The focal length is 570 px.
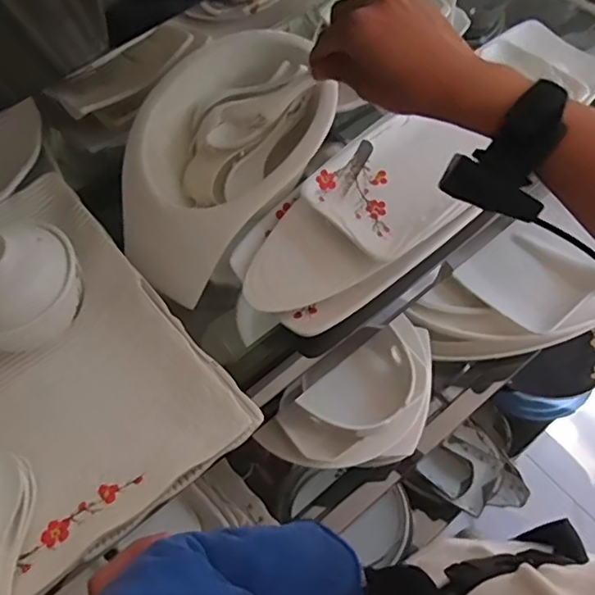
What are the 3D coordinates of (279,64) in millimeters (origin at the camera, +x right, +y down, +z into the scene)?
(-17, -230, 566)

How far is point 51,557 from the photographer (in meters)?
0.402

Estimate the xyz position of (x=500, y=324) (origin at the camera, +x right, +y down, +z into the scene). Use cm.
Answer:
(27.5, 3.6, 77.8)

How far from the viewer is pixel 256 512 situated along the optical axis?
2.542ft

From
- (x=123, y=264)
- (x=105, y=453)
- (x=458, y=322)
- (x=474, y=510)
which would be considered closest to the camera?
(x=105, y=453)

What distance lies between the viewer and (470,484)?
1138 mm

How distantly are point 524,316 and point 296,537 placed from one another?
529 millimetres

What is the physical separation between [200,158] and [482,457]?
91.7 centimetres

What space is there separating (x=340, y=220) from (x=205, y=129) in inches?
6.66

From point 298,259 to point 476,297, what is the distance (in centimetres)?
37.1

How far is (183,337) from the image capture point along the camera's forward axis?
0.481m

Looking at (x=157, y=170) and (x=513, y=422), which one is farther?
(x=513, y=422)

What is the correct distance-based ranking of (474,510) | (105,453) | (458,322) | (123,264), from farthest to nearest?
(474,510) > (458,322) > (123,264) > (105,453)

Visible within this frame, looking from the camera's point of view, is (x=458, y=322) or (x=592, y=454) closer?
(x=458, y=322)

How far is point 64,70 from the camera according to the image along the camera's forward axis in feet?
2.025

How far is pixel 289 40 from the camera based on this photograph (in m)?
0.561

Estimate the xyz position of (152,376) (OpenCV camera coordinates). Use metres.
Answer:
(-0.119, 0.065, 0.470)

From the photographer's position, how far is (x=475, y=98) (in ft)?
1.233

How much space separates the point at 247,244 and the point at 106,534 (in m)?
0.276

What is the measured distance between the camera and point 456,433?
120.2cm

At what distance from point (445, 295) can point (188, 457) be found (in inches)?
19.75

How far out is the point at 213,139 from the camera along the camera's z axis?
55.3cm

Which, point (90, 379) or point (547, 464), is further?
point (547, 464)
